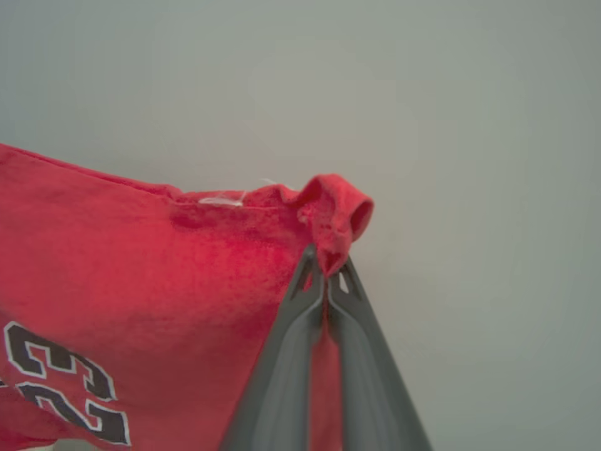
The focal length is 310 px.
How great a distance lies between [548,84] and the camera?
23.2cm

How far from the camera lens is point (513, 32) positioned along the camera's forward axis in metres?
0.233

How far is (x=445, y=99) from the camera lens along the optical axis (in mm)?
251

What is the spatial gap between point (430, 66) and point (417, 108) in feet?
0.112

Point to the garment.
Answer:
(166, 264)

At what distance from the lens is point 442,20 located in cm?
24.2

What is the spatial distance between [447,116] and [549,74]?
0.083 metres

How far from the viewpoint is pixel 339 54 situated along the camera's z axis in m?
0.267

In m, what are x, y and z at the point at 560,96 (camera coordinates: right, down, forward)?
(0.209, -0.104, 0.231)

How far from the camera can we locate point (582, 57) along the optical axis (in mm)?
224

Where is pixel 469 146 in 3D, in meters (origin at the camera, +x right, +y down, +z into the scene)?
(0.145, -0.068, 0.257)

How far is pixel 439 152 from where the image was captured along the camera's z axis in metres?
0.265

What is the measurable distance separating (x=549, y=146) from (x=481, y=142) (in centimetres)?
5.3

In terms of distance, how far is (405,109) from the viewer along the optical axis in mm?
261

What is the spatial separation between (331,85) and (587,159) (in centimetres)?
22.3
